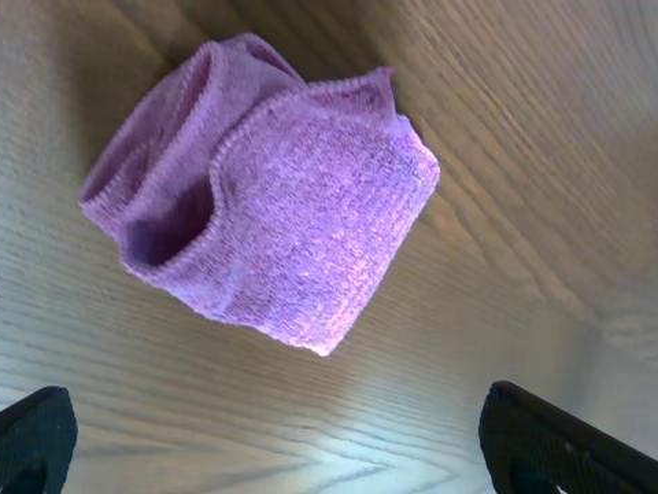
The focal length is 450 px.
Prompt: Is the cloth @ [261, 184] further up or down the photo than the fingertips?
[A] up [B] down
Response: A

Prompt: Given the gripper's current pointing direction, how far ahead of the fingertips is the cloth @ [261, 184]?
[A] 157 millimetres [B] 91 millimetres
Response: B

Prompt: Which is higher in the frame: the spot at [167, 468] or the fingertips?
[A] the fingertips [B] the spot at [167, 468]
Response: A

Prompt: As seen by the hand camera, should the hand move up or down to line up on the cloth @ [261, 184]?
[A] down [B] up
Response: B

